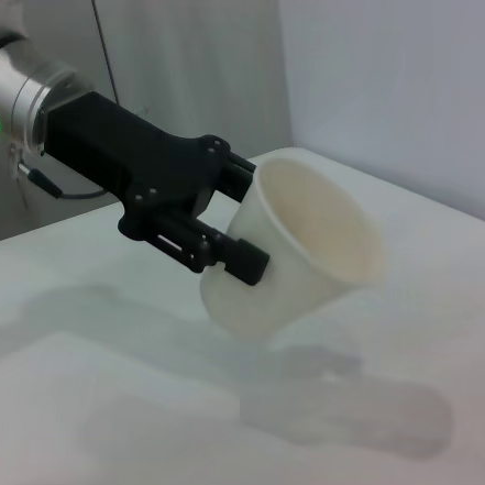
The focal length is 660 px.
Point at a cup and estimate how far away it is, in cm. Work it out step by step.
Pixel: (319, 239)
Opposite edges: (251, 188), (312, 310)
Span in pixels = sqrt((312 - 251)**2 + (310 - 188)**2) = 136 px
Actual span ~ 7.6 cm
Depth = focal length * actual span / span in pixels = 660 * 7.6 / 136 = 36.9 cm
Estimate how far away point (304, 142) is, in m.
0.849
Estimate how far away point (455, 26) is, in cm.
56.6
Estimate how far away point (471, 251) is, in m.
0.565
